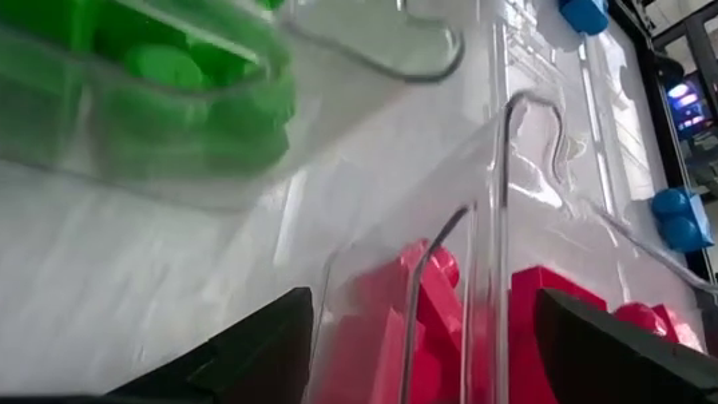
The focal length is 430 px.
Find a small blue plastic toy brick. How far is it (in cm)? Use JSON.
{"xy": [675, 205], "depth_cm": 45.3}
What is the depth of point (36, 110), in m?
0.127
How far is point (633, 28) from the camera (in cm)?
63.5
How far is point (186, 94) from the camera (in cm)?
13.7
